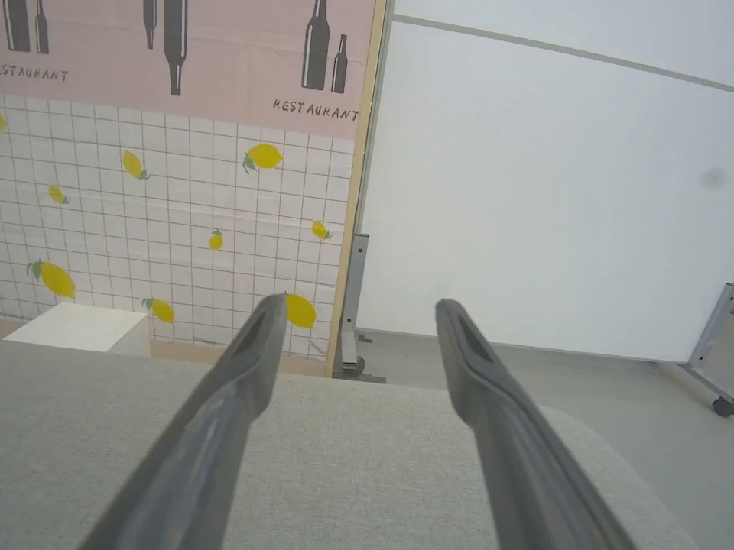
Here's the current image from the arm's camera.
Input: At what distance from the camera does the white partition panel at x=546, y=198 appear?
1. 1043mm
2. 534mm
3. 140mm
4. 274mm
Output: 1
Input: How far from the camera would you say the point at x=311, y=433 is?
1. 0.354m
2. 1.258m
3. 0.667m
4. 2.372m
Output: 1
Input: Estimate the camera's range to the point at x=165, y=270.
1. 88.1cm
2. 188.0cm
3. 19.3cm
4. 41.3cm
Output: 1
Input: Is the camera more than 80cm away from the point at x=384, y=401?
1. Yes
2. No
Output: 2
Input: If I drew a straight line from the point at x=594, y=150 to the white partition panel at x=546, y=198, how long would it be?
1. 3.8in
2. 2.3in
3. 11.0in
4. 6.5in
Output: 4
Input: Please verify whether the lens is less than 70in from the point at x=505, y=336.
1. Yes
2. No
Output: 1
